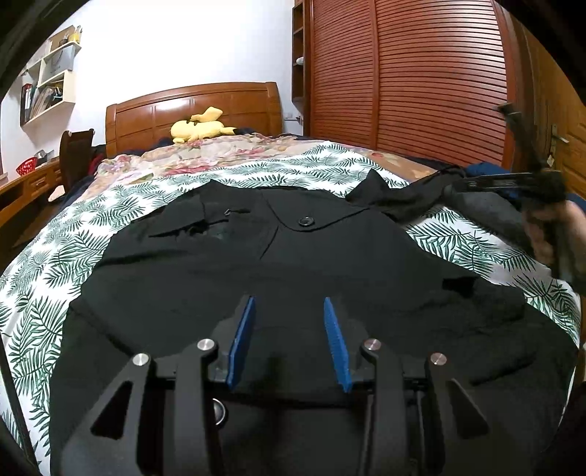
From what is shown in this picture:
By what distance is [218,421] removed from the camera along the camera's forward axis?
0.336 ft

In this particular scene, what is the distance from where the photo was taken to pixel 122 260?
234mm

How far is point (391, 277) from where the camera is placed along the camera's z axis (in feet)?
0.701

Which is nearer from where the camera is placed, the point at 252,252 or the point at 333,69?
the point at 252,252

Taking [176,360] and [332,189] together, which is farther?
[332,189]

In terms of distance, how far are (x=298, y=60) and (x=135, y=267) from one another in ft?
6.011

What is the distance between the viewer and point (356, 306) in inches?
7.41

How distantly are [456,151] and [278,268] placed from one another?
818mm

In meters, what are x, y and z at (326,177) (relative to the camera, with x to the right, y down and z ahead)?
(0.095, -0.183, 0.591)

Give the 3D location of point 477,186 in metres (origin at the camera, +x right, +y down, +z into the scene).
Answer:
(0.234, -0.073, 0.205)

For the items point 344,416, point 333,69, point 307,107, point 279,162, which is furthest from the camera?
point 307,107

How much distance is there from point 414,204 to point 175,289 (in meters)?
0.409

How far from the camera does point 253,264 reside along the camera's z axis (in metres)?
0.257

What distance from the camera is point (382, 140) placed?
94.0 centimetres

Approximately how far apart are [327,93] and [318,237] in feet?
4.454

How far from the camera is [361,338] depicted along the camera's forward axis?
0.083 meters

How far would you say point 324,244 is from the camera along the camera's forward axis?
0.943 feet

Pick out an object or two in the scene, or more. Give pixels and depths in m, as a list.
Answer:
- headboard (190, 109): 1.342 m
- large black coat (256, 271): 0.245 m
- outstretched sleeve (414, 197): 0.400 m
